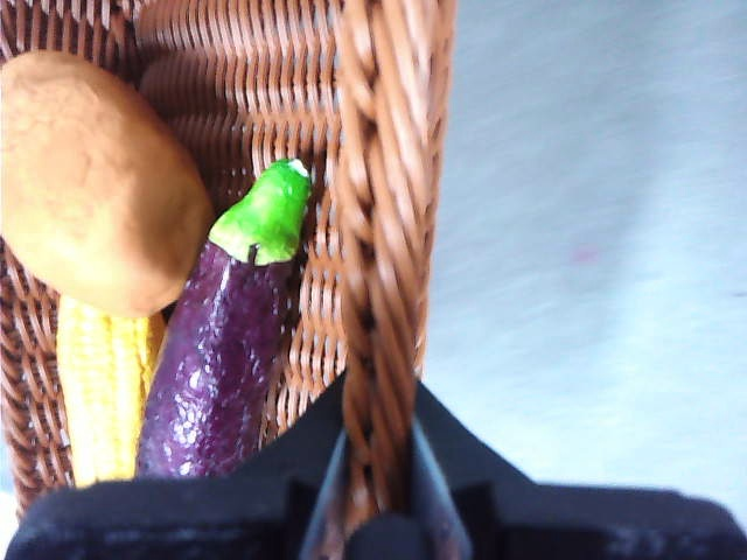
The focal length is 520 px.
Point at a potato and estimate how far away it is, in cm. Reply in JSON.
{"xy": [107, 212], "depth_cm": 17.2}
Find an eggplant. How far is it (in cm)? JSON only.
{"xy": [224, 333], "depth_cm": 17.5}
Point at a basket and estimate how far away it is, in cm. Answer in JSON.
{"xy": [245, 98], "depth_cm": 19.8}
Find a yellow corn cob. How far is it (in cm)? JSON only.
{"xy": [107, 352], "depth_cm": 20.0}
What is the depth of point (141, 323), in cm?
20.1
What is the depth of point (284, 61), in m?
0.19
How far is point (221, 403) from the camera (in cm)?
17.7
